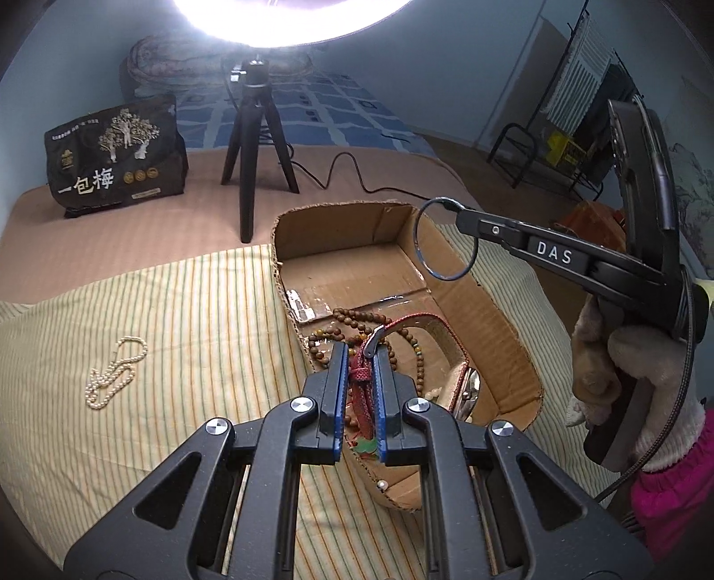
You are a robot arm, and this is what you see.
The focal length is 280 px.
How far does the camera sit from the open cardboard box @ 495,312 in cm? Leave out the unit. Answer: 24.0
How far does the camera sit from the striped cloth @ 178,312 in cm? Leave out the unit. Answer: 22.0
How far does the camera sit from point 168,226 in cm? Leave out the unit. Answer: 28.2
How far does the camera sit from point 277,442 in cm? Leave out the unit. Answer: 6.0
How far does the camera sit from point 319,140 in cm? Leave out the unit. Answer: 52.7
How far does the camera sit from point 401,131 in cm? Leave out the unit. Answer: 69.4
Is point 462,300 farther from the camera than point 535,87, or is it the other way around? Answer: point 535,87
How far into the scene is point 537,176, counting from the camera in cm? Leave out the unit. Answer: 187.8
